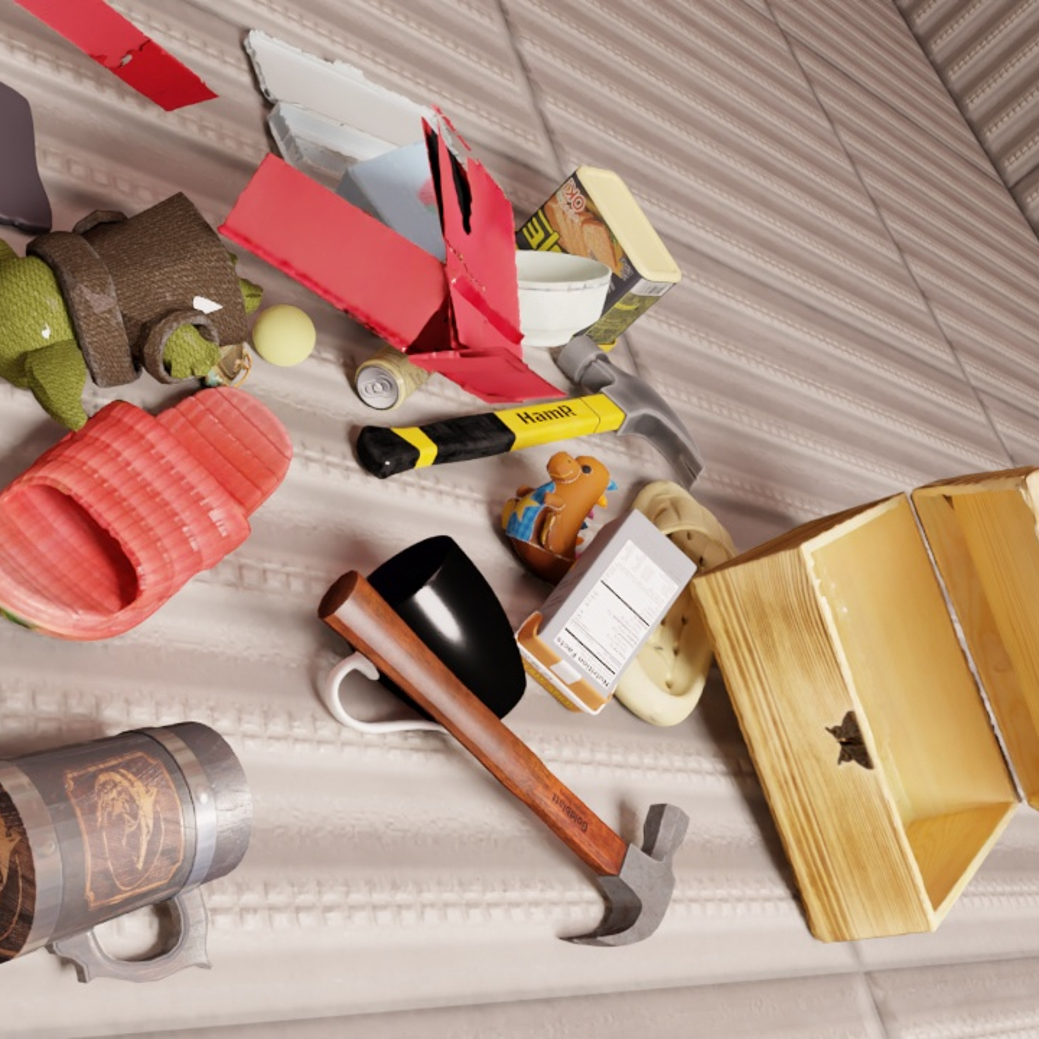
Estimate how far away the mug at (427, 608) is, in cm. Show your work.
Edges: (326, 677), (526, 676)
Physical span ≈ 11.6 cm
Span in the image = √((526 − 326)² + (677 − 676)²) = 200 px
Focal length ≈ 1320 px
Distance = focal length × physical span / span in the image = 1320 × 11.6 / 200 = 76.6 cm
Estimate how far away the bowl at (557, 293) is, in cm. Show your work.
Edges: (555, 252), (555, 347)
Physical span ≈ 7.8 cm
Span in the image = 347 − 252 = 95 px
Distance = focal length × physical span / span in the image = 1320 × 7.8 / 95 = 108.4 cm
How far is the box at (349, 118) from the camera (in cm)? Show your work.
Edges: (242, 43), (422, 138)
Physical span ≈ 16.9 cm
Span in the image = √((422 − 242)² + (138 − 43)²) = 204 px
Distance = focal length × physical span / span in the image = 1320 × 16.9 / 204 = 109.4 cm
